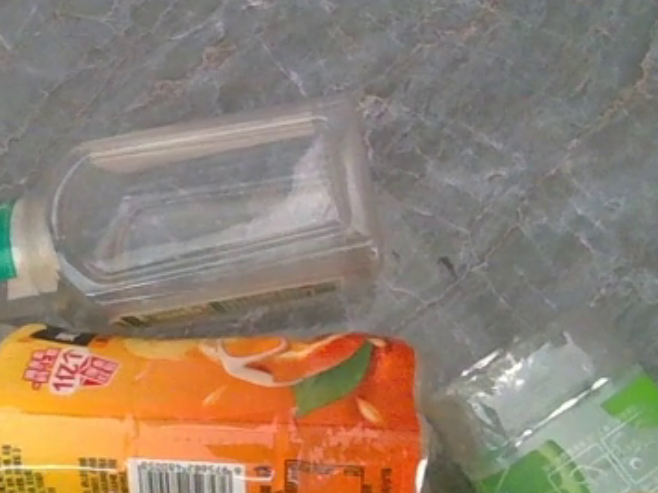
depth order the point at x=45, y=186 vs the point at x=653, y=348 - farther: The point at x=653, y=348
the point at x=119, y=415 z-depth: 20 cm
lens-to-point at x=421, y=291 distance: 26 cm
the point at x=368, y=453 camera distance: 19 cm
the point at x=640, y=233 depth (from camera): 27 cm
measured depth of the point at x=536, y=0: 29 cm
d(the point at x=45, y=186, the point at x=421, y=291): 13 cm
